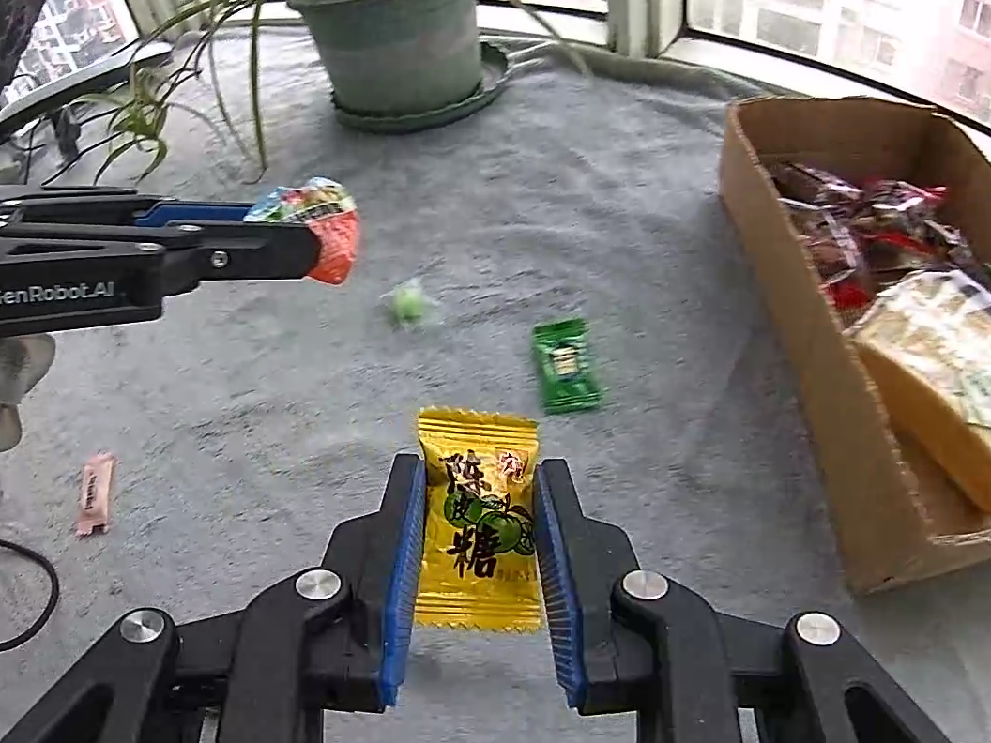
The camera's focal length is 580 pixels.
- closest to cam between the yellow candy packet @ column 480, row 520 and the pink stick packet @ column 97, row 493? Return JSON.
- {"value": "yellow candy packet"}
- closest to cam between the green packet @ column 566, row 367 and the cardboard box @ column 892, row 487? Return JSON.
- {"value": "cardboard box"}
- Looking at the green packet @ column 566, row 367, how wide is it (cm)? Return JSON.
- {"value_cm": 2.6}
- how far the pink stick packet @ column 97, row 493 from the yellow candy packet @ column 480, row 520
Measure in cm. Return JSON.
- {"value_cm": 24.7}
